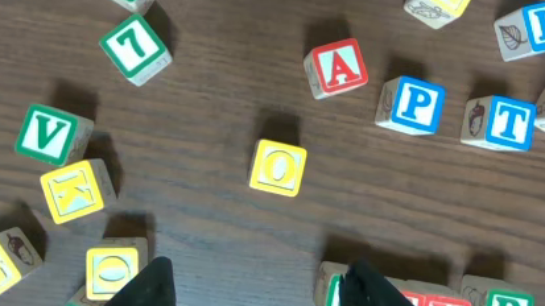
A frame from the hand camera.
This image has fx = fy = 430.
Prompt: From the camera's view, to catch the yellow-edged block at (77, 185) before it topples sideways into the yellow block at (280, 157), put the support on its right or left side?
Response: right

Prompt: Working left-to-right across the frame, which of the yellow-edged block at (77, 185) and the yellow block at (280, 157) gets handled last, the yellow-edged block at (77, 185) or the yellow block at (280, 157)?
Response: the yellow block

